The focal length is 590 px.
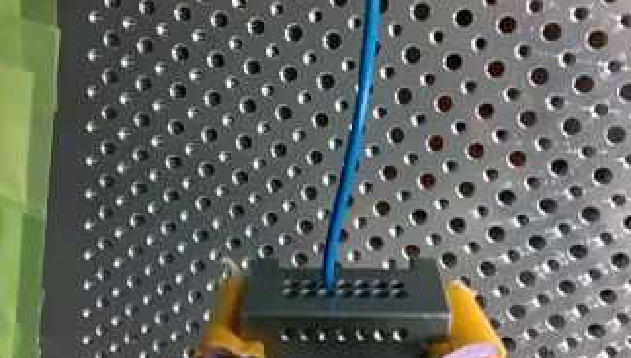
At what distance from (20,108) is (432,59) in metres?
0.236

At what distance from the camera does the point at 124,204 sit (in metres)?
0.350

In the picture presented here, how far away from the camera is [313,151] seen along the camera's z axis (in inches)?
12.39

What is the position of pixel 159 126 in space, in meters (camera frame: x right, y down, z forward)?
(-0.086, -0.029, 0.331)

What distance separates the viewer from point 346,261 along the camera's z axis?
0.322 meters

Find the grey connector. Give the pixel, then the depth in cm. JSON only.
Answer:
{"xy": [346, 296], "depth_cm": 11.9}

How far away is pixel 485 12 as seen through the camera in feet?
0.903

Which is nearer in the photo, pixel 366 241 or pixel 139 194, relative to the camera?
pixel 366 241

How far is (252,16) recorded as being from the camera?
303 mm

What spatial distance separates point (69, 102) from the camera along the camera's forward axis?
34.1 centimetres

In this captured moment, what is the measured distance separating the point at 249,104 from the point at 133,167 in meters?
0.079

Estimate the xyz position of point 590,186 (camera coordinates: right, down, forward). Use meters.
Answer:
(0.133, 0.004, 0.281)

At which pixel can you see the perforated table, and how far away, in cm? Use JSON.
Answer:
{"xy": [553, 159], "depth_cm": 28.3}

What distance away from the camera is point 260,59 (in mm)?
307

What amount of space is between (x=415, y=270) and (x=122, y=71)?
25.2cm

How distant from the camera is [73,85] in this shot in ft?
1.109

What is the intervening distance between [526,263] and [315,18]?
164 mm

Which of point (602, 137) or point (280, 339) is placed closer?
point (280, 339)

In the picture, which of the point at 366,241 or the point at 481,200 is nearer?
the point at 481,200

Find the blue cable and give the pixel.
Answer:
(350, 159)
